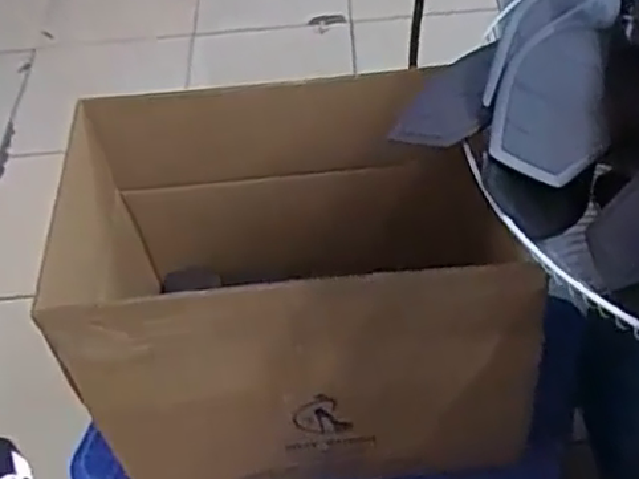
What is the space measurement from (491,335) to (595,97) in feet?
0.963

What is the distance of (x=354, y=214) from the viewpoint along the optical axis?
1022 millimetres

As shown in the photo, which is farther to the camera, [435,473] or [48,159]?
[48,159]

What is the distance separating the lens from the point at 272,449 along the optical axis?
0.907 meters

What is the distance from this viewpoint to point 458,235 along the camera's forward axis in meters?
1.013

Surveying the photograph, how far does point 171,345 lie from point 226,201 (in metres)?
0.292

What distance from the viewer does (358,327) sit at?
0.747 m

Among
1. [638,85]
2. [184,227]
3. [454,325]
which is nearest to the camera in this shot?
[638,85]

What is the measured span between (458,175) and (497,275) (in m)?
0.272

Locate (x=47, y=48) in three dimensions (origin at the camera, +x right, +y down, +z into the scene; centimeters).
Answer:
(-72.3, -51.1, 231.9)

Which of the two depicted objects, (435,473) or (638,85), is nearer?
(638,85)

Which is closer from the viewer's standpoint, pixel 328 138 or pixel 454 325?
pixel 454 325

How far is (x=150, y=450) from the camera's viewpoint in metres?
0.903

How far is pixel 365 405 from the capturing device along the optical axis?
0.850 metres

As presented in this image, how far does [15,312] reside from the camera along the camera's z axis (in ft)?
5.552

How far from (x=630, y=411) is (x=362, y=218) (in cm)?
38.2

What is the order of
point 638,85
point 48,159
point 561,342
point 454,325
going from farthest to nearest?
point 48,159
point 561,342
point 454,325
point 638,85

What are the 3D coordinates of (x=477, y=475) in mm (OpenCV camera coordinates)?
(182, 271, 961)

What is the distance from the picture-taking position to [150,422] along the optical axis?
859 millimetres

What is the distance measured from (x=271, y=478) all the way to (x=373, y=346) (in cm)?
27.1

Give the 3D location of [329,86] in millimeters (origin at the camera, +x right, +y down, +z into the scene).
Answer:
(11, -159, 875)

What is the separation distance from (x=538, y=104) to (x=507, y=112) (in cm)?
2.4

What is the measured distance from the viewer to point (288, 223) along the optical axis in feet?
3.417
